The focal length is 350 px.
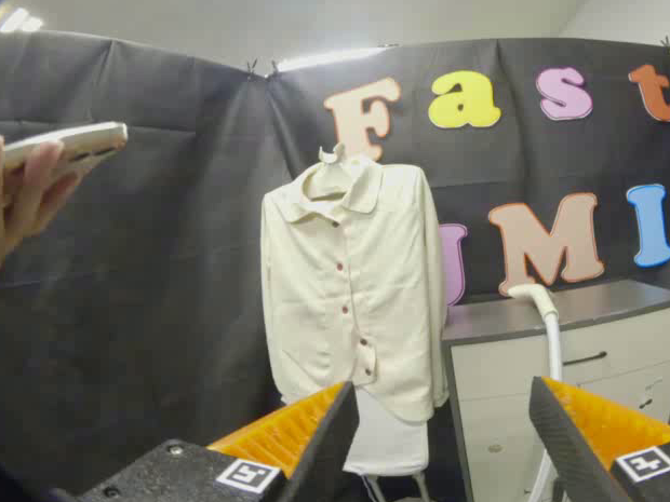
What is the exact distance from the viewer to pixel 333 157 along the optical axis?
79.4cm

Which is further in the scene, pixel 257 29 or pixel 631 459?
pixel 257 29

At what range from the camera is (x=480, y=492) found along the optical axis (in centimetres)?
60.1

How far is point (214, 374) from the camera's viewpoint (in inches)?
33.78

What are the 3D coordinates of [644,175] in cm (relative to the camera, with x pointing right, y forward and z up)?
(94.9, 77.3, 28.4)

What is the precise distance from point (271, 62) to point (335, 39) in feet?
1.29

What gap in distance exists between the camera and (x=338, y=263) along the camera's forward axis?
751mm

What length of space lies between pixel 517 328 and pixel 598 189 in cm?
64.9

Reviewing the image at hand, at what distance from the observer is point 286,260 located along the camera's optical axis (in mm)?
798

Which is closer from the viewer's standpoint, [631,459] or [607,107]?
[631,459]

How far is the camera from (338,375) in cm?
71.7

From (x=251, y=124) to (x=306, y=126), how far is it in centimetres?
19.3

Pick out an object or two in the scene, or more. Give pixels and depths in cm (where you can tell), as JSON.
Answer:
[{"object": "cream shirt", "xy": [352, 288], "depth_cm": 73.2}, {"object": "phone", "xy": [92, 138]}, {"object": "grey cabinet", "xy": [578, 380]}]

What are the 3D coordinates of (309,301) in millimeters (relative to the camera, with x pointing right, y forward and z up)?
(-59, 770, -125)

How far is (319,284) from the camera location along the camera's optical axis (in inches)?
30.17

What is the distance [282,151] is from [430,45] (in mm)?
665

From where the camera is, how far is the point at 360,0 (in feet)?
4.67

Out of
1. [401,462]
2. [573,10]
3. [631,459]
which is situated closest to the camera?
[631,459]
